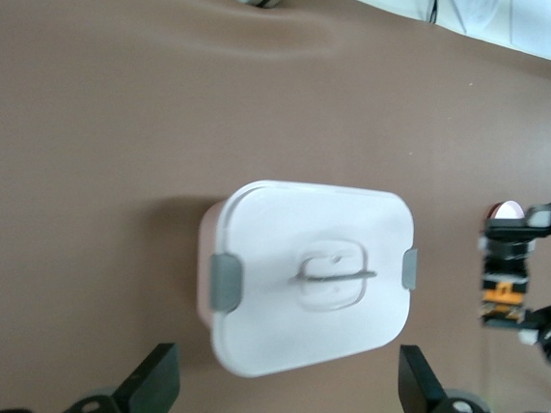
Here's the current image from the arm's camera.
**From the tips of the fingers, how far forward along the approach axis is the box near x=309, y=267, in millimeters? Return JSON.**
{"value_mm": 320}

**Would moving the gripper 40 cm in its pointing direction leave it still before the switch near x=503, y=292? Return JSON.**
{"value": false}

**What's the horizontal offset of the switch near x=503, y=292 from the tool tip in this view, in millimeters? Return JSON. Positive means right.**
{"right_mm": 189}

